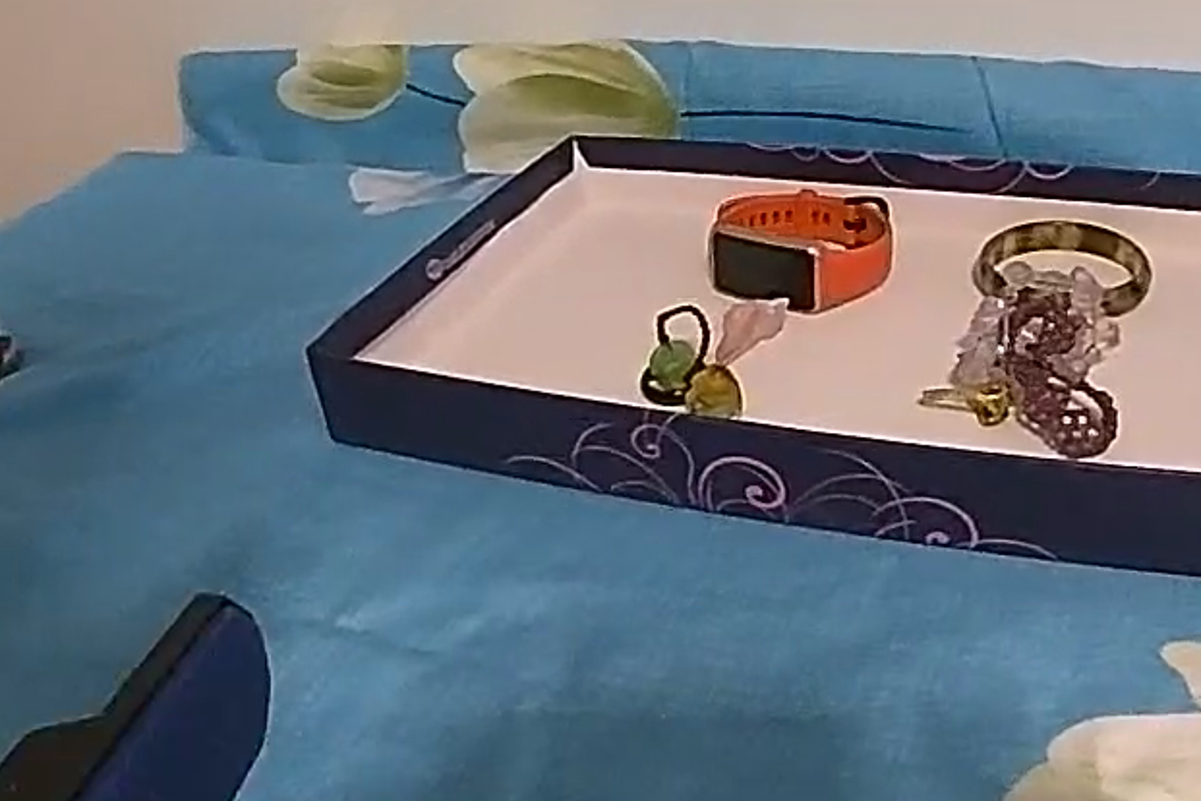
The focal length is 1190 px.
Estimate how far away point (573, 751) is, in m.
0.240
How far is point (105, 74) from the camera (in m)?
0.716
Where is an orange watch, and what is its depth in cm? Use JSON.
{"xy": [805, 248], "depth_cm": 39.5}
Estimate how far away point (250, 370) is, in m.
0.393
